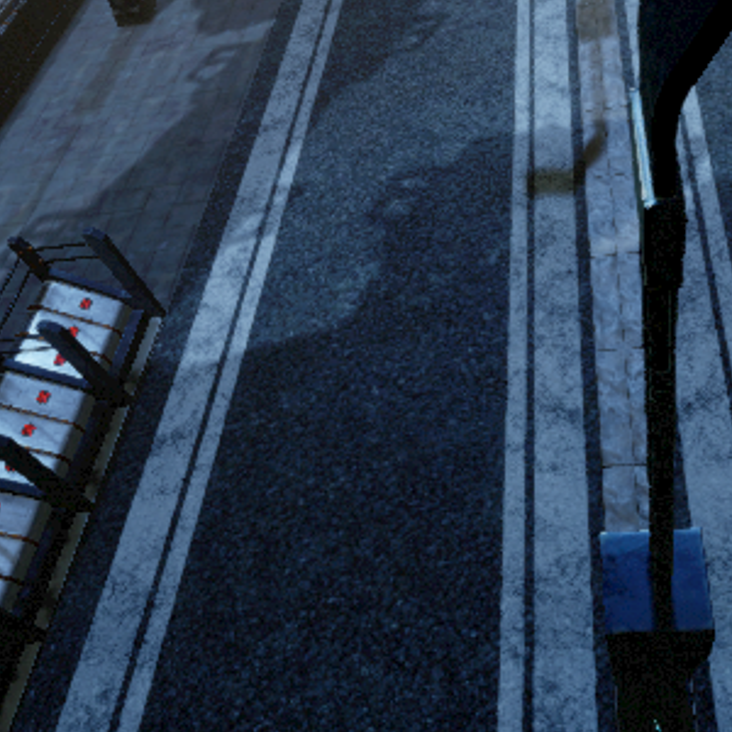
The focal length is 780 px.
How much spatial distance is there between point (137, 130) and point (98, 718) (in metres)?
8.21

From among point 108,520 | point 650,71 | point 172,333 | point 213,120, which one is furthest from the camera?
point 213,120

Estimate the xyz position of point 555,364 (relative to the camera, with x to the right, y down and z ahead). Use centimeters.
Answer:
(181, -1, 720)

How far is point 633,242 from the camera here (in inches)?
307

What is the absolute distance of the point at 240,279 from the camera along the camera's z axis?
9275mm

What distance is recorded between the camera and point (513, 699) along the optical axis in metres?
5.53

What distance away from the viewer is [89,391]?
8.37 meters

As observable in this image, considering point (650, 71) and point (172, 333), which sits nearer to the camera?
point (650, 71)

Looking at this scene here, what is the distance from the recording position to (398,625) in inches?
242

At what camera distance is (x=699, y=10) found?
3.88 ft

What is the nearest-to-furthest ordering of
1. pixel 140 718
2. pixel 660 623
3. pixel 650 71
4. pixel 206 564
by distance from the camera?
pixel 650 71
pixel 660 623
pixel 140 718
pixel 206 564

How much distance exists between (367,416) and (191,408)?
1890 mm

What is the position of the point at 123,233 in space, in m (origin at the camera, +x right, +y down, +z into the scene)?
(-2.93, -1.65, 10.46)

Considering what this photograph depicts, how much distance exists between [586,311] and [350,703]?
416 centimetres

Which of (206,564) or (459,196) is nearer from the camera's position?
(206,564)

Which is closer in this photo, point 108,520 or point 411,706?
point 411,706

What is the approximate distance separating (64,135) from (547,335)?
8.37 m

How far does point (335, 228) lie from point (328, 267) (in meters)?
0.64

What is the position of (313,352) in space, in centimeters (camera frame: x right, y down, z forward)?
(-48, -13, 823)

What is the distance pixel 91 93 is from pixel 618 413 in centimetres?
1002

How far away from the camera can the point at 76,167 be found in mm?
11725

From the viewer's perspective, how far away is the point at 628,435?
6.48 meters

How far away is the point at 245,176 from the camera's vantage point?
34.4 ft
